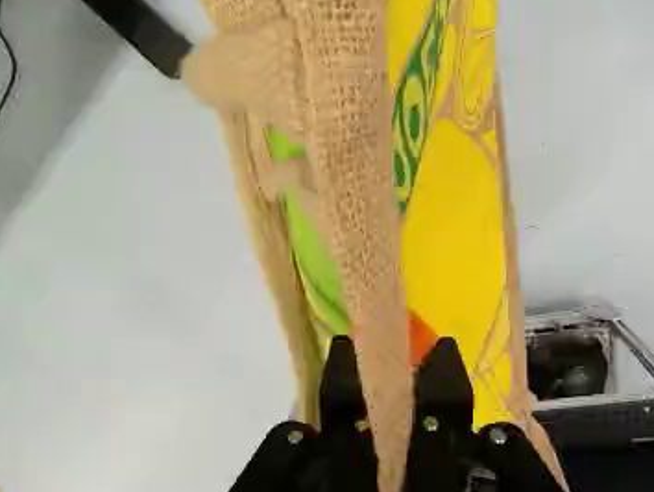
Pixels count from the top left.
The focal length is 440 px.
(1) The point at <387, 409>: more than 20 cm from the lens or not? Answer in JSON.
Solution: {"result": false}
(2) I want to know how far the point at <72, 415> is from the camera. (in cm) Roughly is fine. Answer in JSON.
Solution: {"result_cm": 113}
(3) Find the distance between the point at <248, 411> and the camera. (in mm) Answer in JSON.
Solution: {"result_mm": 1032}
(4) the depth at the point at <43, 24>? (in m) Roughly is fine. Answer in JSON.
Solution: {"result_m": 0.88}
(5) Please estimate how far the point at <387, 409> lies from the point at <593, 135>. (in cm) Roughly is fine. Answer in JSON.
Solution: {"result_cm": 79}
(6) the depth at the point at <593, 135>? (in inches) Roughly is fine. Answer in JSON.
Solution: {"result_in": 28}
